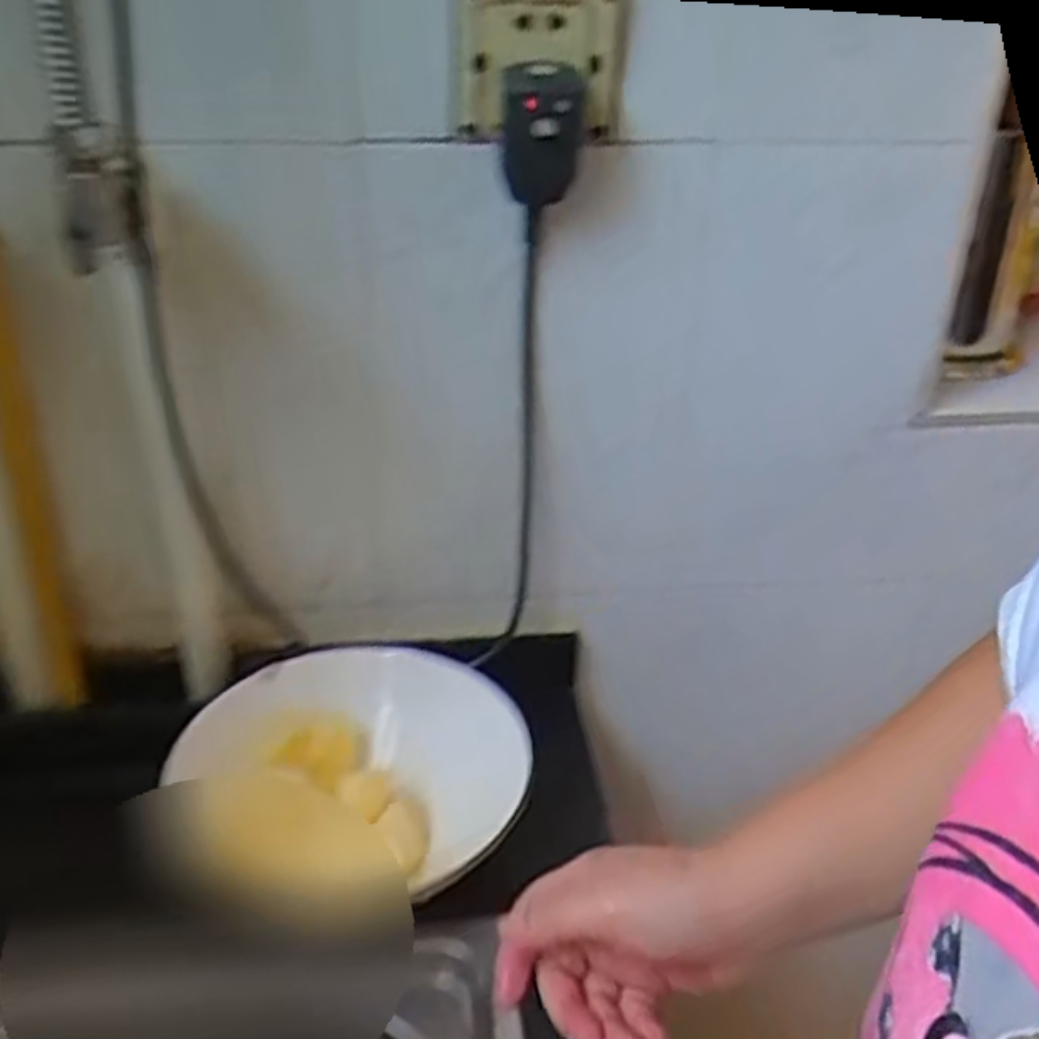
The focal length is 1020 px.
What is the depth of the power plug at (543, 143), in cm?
50.7
